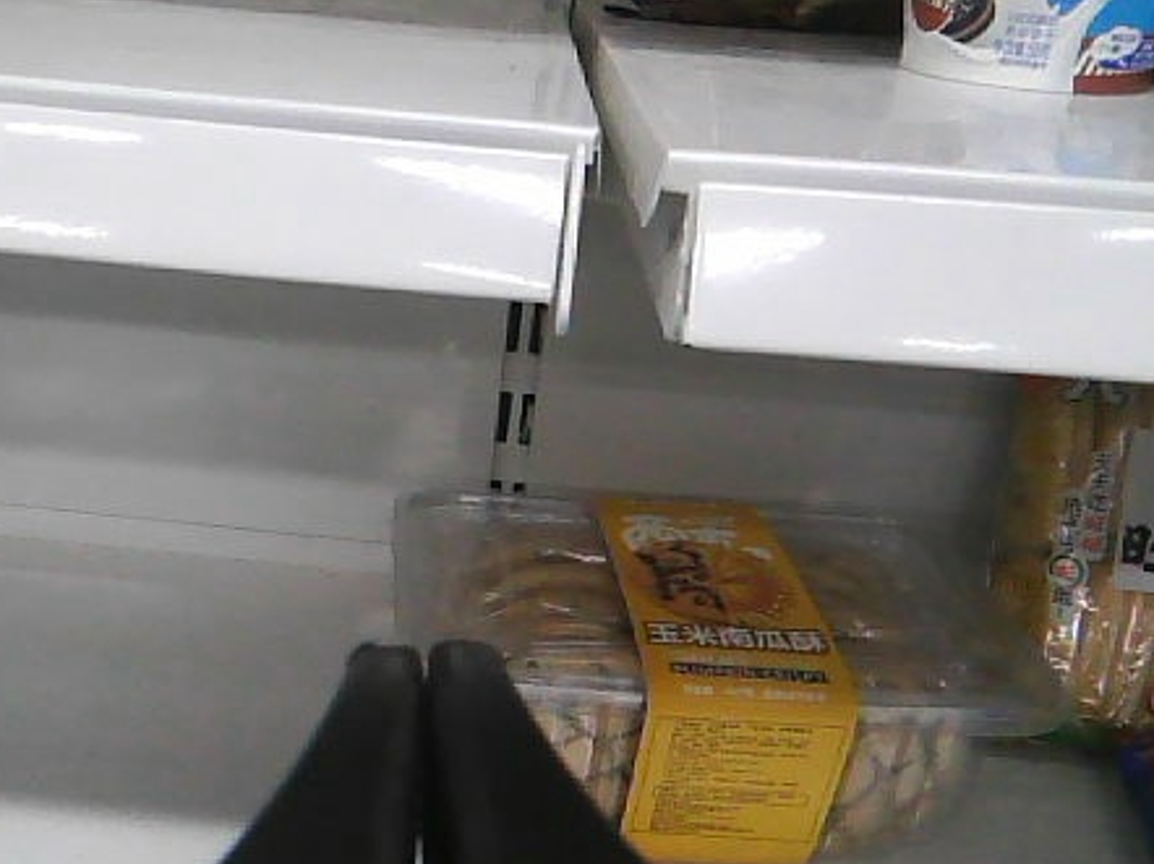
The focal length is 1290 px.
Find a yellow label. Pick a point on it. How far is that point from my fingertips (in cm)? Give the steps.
Where the fingertips would meet: at (422, 735), depth ≈ 12.0 cm
Yellow label: at (750, 716), depth ≈ 44.2 cm
Forward = object depth - fingertip depth = 44.2 - 12.0 = 32.2 cm
Right of the fingertips ≈ 11.2 cm
Down from the fingertips ≈ 7.3 cm
Straight-line distance = √(forward² + right² + down²) = √(32.2² + 11.2² + 7.3²) = 34.9 cm
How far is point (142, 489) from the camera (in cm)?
68.0
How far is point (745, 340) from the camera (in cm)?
22.5
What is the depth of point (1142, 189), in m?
0.23
